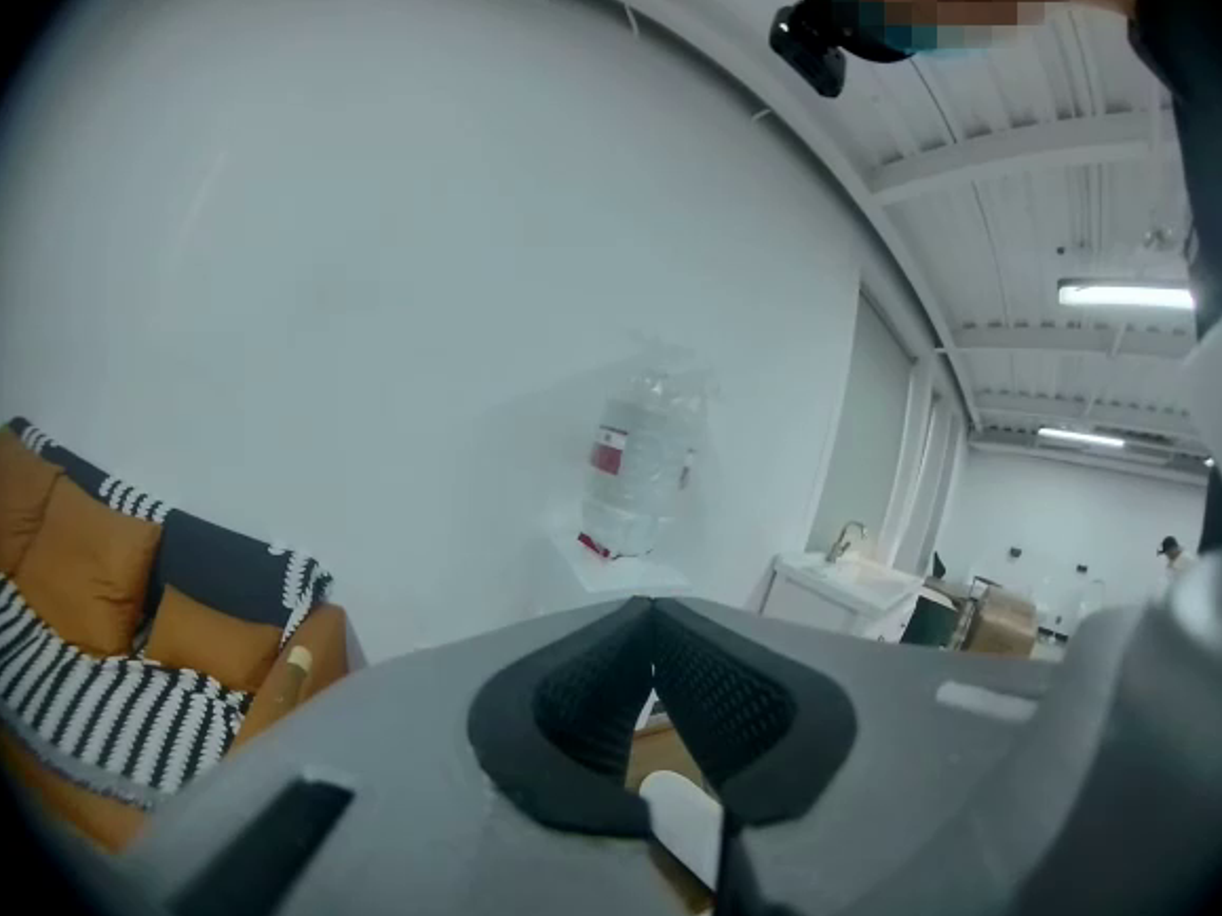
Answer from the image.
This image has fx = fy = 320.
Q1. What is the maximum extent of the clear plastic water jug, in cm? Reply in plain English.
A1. Somewhere around 45.1 cm.

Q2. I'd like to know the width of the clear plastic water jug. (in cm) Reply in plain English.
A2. 23.5 cm wide.

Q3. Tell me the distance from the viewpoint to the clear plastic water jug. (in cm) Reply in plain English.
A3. Roughly 69.1 cm from the viewpoint.

